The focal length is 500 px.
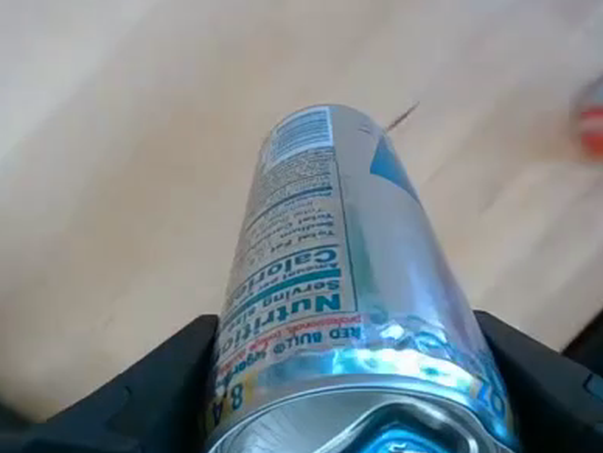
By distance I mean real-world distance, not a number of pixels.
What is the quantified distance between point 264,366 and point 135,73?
24.3cm

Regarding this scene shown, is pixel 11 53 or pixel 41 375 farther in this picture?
pixel 41 375

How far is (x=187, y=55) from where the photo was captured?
27.8 cm

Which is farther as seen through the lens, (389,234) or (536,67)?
(536,67)

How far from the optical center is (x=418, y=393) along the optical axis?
0.064 m

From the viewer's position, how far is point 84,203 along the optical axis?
0.916 feet

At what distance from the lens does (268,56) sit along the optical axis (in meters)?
0.290

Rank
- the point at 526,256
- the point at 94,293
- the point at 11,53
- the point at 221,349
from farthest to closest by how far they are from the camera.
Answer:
the point at 526,256, the point at 94,293, the point at 11,53, the point at 221,349

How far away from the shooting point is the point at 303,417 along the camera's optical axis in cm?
6.6

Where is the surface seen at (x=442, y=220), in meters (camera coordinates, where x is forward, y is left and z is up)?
(0.347, -0.095, 0.004)

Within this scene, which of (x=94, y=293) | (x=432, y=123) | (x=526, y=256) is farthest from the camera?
(x=526, y=256)

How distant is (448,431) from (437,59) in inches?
11.49

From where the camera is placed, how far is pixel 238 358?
2.90 inches

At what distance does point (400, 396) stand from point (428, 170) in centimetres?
28.5

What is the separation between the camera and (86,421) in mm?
60

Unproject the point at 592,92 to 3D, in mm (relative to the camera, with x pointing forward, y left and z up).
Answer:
(350, -195, 89)

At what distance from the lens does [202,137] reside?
290 millimetres

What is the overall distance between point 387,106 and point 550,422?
0.273 m

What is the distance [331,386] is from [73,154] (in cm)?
25.3

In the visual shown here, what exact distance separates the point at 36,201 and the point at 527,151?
0.315 meters

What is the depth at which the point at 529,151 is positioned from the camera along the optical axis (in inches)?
13.95

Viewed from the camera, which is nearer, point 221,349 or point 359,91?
point 221,349

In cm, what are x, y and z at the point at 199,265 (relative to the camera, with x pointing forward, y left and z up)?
(30.6, 6.3, -2.4)
